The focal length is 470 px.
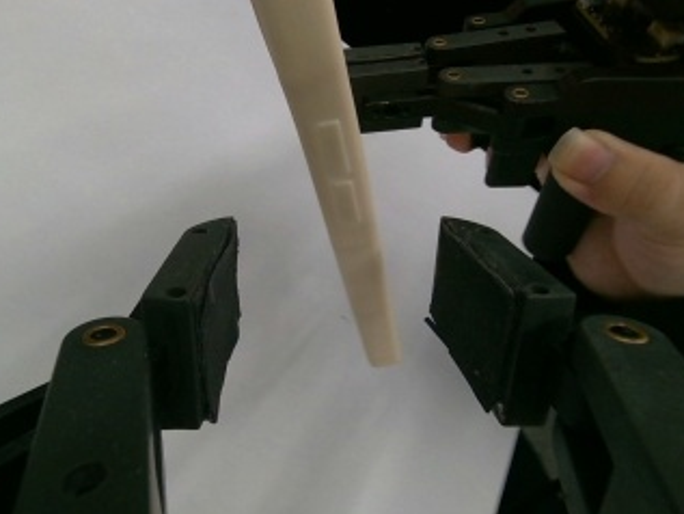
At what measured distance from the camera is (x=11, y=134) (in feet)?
0.764

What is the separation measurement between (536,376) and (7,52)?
32.4 cm

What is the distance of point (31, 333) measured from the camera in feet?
0.607

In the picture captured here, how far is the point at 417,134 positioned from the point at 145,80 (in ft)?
0.780

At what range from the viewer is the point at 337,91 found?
7.2 cm

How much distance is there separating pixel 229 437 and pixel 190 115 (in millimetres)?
209

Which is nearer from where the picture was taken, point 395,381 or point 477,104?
point 477,104

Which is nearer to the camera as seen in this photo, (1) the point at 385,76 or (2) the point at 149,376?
(2) the point at 149,376

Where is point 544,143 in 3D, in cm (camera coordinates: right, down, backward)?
(7.0, -4.0, -16.8)

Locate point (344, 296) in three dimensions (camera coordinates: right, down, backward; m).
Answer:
(0.001, 0.024, -0.280)

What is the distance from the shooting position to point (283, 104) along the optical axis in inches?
14.23

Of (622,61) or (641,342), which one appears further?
(622,61)

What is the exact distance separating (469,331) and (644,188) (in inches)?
4.21

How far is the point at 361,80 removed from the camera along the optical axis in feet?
0.535

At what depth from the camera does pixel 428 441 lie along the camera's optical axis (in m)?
0.250

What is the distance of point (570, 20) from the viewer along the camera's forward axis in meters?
0.179

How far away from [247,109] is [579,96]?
24.0 cm

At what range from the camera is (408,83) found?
0.541 feet

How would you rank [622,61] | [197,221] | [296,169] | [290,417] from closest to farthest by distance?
[622,61] < [290,417] < [197,221] < [296,169]

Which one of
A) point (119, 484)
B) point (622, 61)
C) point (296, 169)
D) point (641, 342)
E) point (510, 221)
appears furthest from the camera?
point (510, 221)

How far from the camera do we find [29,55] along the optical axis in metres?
0.268

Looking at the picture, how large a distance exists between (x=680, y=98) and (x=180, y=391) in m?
0.170

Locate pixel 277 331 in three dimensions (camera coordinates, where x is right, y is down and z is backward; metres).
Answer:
(-0.034, 0.039, -0.244)
